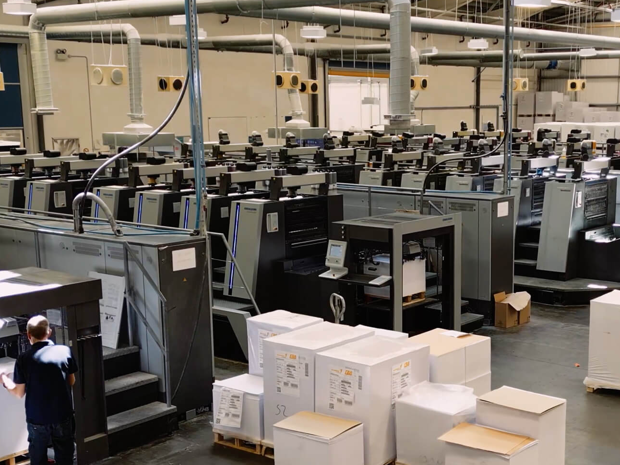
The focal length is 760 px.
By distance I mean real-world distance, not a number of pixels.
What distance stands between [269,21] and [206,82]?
282 centimetres

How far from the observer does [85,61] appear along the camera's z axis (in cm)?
1796

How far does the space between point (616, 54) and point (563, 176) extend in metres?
16.7

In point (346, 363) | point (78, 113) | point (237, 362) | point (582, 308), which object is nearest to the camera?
point (346, 363)

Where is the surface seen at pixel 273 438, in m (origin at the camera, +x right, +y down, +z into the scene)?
(-0.22, 1.25, 4.63)

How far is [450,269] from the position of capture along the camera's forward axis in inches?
277

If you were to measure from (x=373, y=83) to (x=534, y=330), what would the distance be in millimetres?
19368

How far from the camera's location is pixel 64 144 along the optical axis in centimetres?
1746

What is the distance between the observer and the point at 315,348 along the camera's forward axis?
4.58 meters

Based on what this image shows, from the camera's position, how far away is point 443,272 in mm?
7104

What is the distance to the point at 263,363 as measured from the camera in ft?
16.0

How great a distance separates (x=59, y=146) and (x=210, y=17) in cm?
600

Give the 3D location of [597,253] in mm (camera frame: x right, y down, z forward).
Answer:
(3339, 243, 9183)

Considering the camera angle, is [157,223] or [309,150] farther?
[309,150]

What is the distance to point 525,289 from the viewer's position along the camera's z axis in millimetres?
9102

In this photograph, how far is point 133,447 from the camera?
509 cm

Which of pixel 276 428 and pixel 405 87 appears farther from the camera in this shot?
pixel 405 87

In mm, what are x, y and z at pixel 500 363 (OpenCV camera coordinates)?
(1671, 1156, 6880)

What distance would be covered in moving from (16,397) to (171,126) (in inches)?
610

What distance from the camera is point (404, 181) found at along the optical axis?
33.3 feet

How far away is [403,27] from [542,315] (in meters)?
3.92

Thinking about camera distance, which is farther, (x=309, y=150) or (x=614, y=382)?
(x=309, y=150)

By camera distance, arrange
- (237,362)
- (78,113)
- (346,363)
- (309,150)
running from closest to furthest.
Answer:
(346,363), (237,362), (309,150), (78,113)
